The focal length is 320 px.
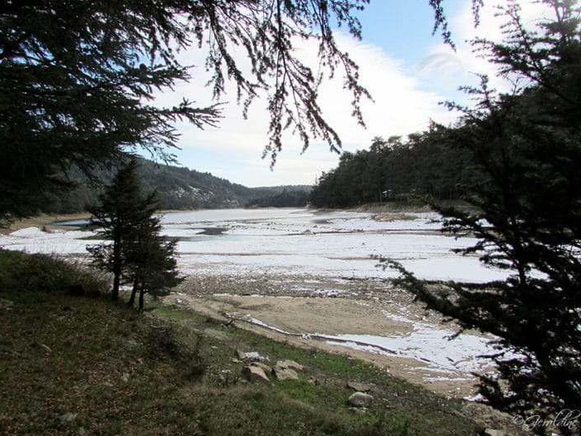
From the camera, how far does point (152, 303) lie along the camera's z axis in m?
13.4

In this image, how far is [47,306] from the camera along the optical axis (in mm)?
6966

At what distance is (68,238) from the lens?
36.4 m

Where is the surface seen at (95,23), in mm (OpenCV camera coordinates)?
(-2701, -2684, 4454)

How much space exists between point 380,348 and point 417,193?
7503 mm

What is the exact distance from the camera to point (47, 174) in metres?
7.12

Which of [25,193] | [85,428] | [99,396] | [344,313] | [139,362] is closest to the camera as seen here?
[85,428]

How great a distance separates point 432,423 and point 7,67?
8.70m

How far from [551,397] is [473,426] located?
3073 mm

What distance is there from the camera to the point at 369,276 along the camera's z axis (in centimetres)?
1906

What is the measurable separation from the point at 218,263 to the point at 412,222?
3363 centimetres

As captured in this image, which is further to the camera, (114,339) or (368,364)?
(368,364)

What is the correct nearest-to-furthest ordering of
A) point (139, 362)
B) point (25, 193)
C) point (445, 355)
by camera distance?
point (139, 362), point (25, 193), point (445, 355)

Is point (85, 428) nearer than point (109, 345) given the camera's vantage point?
Yes

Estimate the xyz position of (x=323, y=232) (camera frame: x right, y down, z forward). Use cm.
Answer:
(446, 204, 4362)

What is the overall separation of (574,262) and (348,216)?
235 feet

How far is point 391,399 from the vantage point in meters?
6.94

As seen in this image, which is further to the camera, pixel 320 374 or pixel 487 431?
pixel 320 374

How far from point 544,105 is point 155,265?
9.76 metres

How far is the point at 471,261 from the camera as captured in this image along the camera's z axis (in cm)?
2160

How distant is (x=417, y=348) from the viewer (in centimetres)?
1018

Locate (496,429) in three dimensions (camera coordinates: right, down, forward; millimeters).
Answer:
(3903, 4005, 6078)

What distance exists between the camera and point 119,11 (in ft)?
10.9
